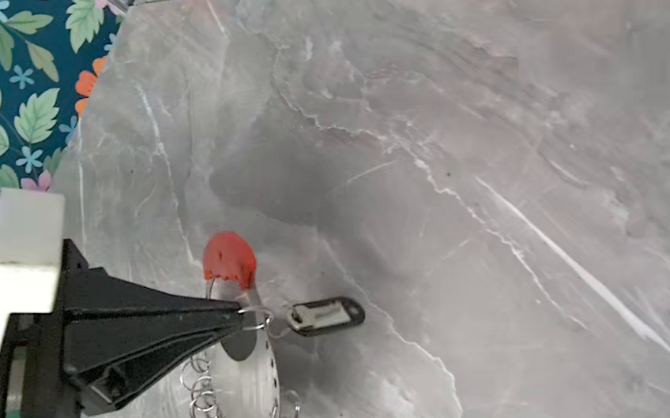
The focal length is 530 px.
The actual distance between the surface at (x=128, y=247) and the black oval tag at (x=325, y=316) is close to 29.0 cm.
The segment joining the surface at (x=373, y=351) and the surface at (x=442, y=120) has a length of 15.2 cm.
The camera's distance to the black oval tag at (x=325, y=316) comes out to 31.6 cm.
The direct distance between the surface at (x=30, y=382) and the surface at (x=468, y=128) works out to 27.6 cm.
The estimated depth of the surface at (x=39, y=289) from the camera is 17.6 cm.
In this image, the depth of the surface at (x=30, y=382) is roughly 21.5 cm.
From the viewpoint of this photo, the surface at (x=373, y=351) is 33.7 cm away.
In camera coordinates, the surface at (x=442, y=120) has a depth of 36.5 cm.
